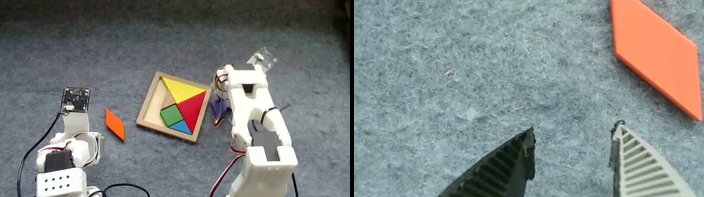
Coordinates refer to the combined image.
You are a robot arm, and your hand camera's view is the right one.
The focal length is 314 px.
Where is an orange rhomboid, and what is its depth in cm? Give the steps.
Location: (655, 49)
Edge pixels: (637, 73), (674, 27)
Size in pixels = √((674 - 637)² + (73 - 27)²) = 59 px
Real size ≈ 2.6 cm
Depth = focal length × real size / size in pixels = 314 × 2.6 / 59 = 13.8 cm
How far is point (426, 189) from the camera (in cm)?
16.1
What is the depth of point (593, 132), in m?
0.150
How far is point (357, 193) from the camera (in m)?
0.166
